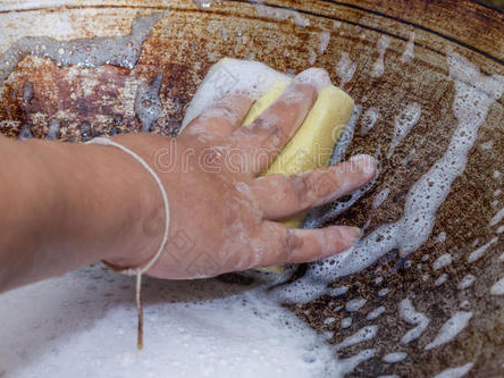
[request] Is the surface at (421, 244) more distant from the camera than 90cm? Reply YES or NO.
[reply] NO
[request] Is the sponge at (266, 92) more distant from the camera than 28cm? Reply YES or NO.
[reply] YES
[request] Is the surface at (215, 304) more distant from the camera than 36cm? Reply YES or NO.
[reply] YES
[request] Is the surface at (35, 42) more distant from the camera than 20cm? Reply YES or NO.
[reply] YES
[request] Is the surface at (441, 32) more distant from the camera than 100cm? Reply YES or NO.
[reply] NO
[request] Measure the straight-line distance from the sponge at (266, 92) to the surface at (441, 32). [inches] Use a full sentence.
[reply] A string stretched from the sponge at (266, 92) to the surface at (441, 32) would measure 4.3in.
